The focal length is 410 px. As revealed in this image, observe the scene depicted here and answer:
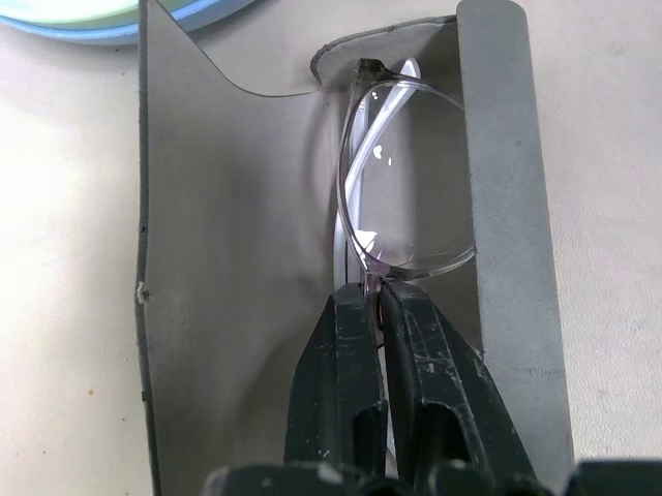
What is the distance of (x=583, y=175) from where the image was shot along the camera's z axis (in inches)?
4.88

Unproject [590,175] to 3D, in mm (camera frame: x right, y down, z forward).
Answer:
(79, -23, 124)

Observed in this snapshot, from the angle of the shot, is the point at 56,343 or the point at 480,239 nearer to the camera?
the point at 480,239

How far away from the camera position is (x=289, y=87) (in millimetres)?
150

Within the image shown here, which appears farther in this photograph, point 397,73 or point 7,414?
point 7,414

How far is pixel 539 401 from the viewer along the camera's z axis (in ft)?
0.298

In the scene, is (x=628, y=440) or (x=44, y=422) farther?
(x=44, y=422)

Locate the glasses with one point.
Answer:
(404, 207)

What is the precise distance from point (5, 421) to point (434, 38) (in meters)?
0.218

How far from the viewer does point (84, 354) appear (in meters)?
0.161

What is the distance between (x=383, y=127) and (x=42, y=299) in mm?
155

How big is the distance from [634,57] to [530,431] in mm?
117

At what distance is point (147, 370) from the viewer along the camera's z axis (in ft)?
0.220

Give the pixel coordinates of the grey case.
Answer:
(237, 258)

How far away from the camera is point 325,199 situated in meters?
0.132

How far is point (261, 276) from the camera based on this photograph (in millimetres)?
122

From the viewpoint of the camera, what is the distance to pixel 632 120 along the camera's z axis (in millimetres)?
123

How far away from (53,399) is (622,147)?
0.225 meters

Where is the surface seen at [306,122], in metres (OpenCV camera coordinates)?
(-0.008, -0.042, 0.134)
